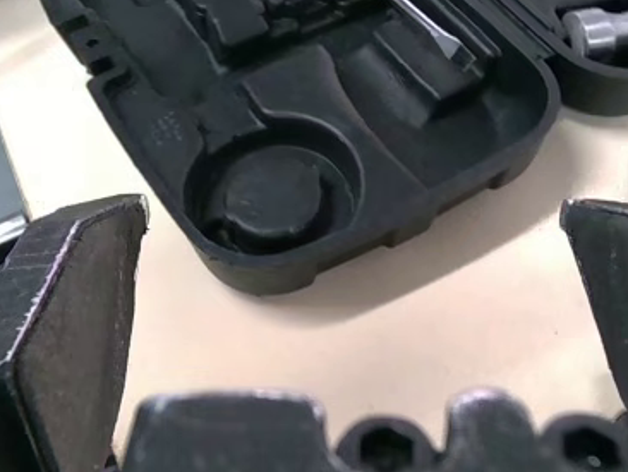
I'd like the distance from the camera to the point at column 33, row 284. The point at column 33, row 284 is at a depth of 6.7 centimetres.
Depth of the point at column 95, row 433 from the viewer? The distance from the camera to the point at column 95, row 433 is 7.7 centimetres.
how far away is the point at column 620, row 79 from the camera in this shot The distance between the lens and the point at column 620, row 79 is 23.3 centimetres.
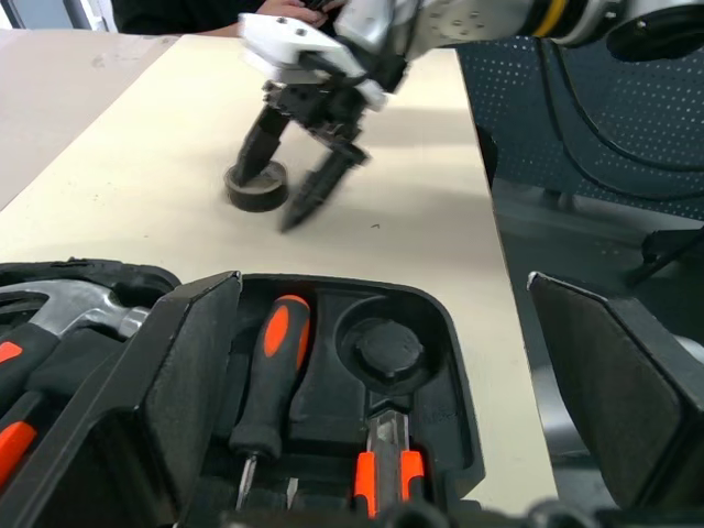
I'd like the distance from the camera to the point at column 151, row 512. The point at column 151, row 512 is at a depth of 6.5 centimetres.
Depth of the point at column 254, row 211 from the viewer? The distance from the camera to the point at column 254, row 211 is 33.2 centimetres.
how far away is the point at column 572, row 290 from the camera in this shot The distance between the lens and the point at column 572, row 290 is 8.6 centimetres.
